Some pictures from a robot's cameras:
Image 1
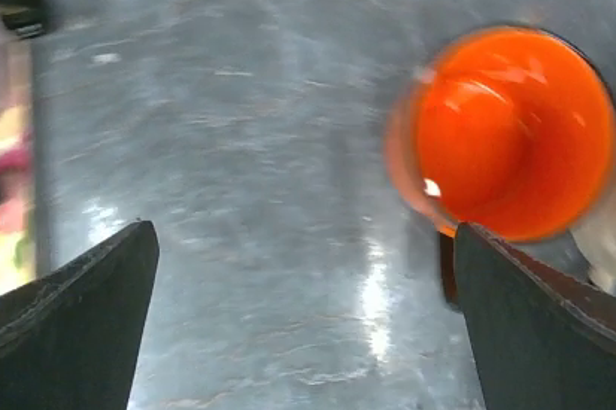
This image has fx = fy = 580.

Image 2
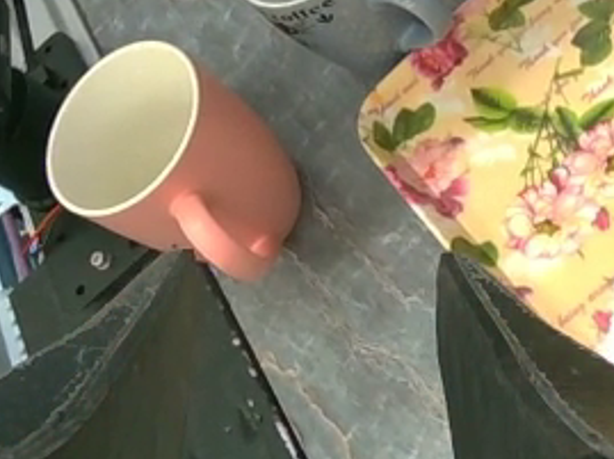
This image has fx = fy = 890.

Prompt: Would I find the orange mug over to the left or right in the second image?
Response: Left.

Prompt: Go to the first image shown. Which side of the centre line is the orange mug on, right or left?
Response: Right.

